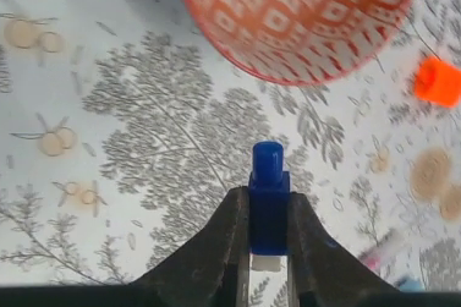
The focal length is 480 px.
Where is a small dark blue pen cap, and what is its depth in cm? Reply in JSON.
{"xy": [270, 181], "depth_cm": 13.8}
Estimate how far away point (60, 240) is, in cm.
22.2
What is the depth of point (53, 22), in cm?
19.7
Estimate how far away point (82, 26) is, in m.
0.202
